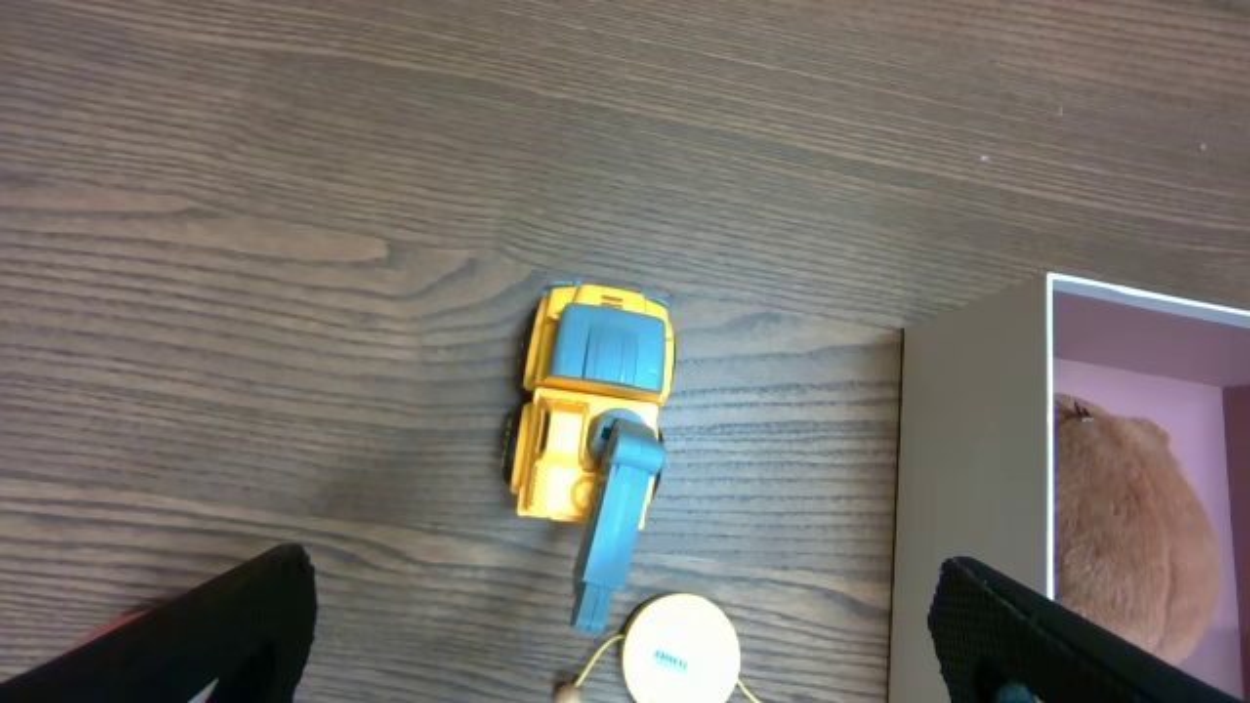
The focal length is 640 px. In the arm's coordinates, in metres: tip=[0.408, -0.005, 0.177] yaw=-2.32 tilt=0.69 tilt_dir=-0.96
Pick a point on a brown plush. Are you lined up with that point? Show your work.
Brown plush: at (1135, 536)
Where the gripper would land if it went straight down: (552, 522)
Offset right in the image ≈ 0.199 m
Offset up in the image ≈ -0.002 m
Image right, in the arm's axes = (cos(yaw), sin(yaw)) = (cos(-2.32), sin(-2.32)) = (-0.681, -0.732)
Image up, in the arm's axes = (-sin(yaw), cos(yaw)) = (0.732, -0.681)
Move = offset right × image right + offset up × image up = 0.199 × (-0.681, -0.732) + (-0.002) × (0.732, -0.681) = (-0.137, -0.144) m
Goal = tip + move = (0.408, -0.005) + (-0.137, -0.144) = (0.271, -0.149) m
Length of the move = √((-0.137)² + (-0.144)²) = 0.199 m
Lined up (within 0.02 m)? 0.199 ≥ 0.02, so no
